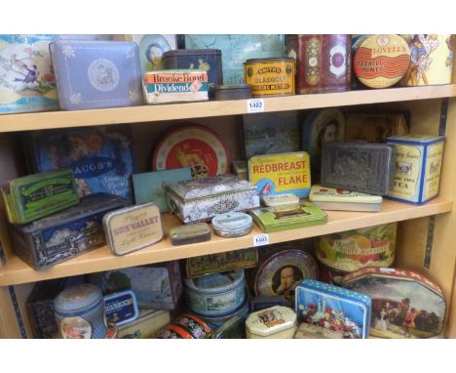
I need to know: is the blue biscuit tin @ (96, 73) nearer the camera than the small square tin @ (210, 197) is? yes
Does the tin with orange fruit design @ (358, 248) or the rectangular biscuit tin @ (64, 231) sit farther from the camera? tin with orange fruit design
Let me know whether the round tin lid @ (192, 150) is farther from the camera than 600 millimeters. yes
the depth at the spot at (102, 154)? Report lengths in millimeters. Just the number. 917
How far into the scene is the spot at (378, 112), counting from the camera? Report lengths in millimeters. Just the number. 1027
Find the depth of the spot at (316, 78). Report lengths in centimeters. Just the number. 85.8
